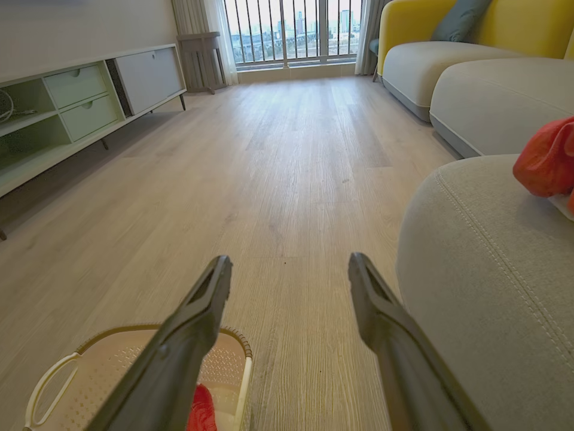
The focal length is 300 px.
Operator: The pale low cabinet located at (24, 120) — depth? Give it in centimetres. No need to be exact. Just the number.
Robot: 120
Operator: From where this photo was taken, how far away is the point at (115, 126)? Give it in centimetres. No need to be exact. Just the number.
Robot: 173
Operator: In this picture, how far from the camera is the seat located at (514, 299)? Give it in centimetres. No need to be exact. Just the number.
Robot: 27
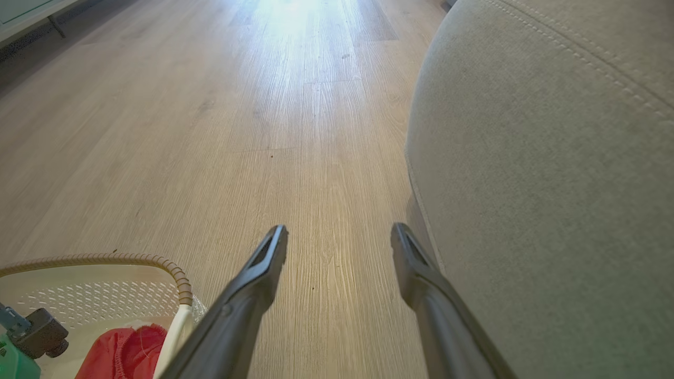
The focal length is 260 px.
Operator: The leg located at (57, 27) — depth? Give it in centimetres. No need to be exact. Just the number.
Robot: 136
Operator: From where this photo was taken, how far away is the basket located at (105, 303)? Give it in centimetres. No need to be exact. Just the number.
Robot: 31
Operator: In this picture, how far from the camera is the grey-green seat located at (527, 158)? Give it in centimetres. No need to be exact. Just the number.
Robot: 16
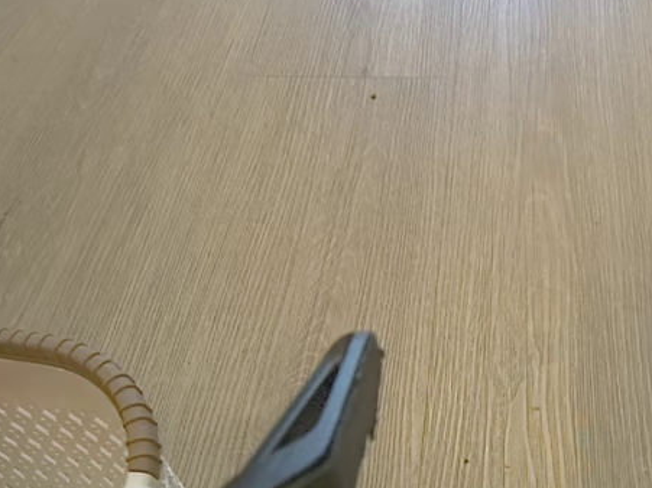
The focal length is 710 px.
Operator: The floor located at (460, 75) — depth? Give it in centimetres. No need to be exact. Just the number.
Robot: 62
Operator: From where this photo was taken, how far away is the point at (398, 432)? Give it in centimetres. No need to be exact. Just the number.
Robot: 44
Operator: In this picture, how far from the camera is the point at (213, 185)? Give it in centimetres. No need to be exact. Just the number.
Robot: 60
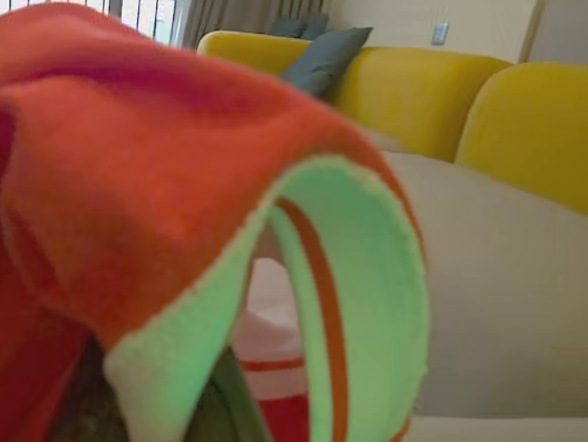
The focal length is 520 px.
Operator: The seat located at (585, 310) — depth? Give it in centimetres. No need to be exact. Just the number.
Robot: 81
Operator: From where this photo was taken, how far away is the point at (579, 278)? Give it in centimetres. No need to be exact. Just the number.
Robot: 91
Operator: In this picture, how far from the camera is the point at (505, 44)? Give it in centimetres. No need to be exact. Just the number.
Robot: 234
